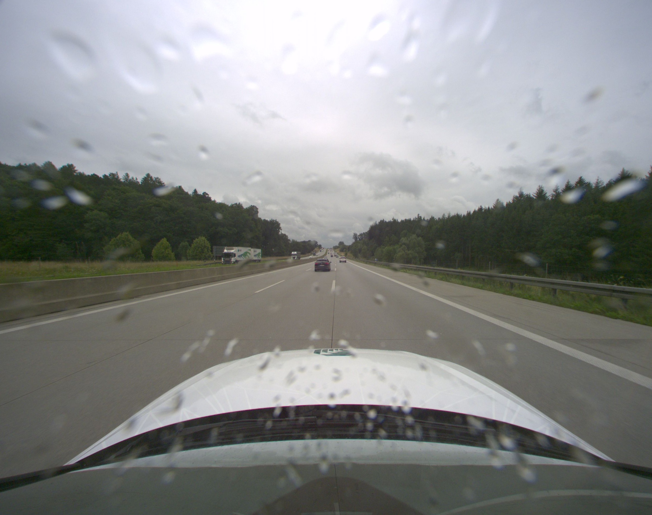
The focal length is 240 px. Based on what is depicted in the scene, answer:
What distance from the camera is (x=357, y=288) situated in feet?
39.3

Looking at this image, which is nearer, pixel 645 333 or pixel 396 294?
pixel 645 333

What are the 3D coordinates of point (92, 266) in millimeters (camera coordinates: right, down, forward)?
(-29959, 1350, 30678)

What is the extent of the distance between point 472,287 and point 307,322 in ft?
30.9

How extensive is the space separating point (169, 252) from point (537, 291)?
207 feet

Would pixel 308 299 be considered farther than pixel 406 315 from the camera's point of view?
Yes

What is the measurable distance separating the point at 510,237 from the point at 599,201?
21.3 m

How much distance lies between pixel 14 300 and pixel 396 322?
10086 mm

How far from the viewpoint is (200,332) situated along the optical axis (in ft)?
17.0

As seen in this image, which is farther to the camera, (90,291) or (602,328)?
(90,291)

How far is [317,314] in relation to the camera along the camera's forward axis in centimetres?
658

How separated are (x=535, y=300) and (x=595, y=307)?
6.29ft

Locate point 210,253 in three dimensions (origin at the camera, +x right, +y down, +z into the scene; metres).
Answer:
(-33.84, -0.77, 68.74)

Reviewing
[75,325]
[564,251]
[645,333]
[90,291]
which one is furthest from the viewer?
[564,251]

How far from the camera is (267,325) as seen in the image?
5588mm

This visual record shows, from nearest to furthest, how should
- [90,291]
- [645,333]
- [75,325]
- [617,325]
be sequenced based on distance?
[645,333] < [617,325] < [75,325] < [90,291]

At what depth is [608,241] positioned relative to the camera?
5661 centimetres

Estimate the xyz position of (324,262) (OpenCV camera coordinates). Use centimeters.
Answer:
(-64, 66, 2500)

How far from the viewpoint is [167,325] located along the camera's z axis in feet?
18.8

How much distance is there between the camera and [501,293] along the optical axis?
994 cm

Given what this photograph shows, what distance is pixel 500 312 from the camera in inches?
258

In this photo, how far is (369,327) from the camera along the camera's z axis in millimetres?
5318

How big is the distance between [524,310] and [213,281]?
1698 cm
